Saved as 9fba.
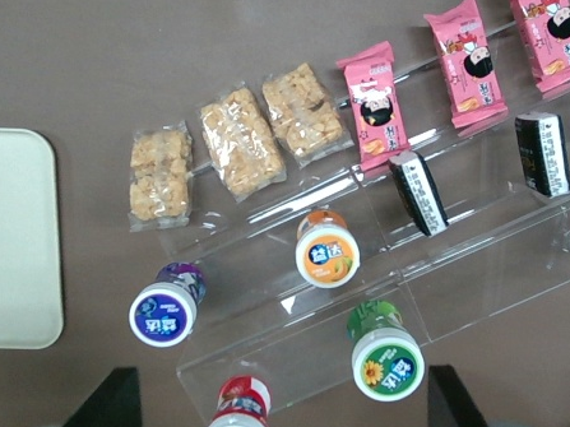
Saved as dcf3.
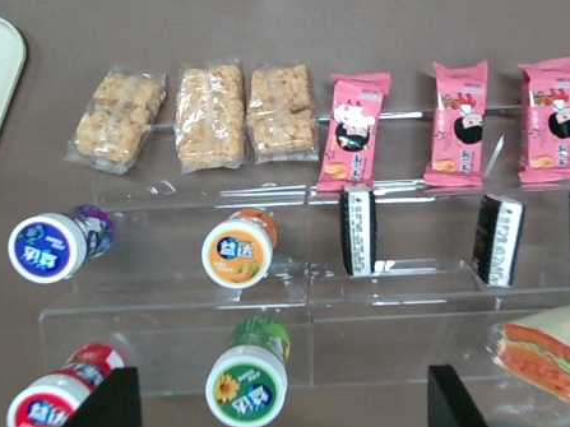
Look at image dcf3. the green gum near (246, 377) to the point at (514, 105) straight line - 406 mm
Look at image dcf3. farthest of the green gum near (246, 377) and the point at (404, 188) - The point at (404, 188)
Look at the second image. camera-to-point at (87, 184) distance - 569 mm
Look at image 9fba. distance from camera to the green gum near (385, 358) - 371 mm
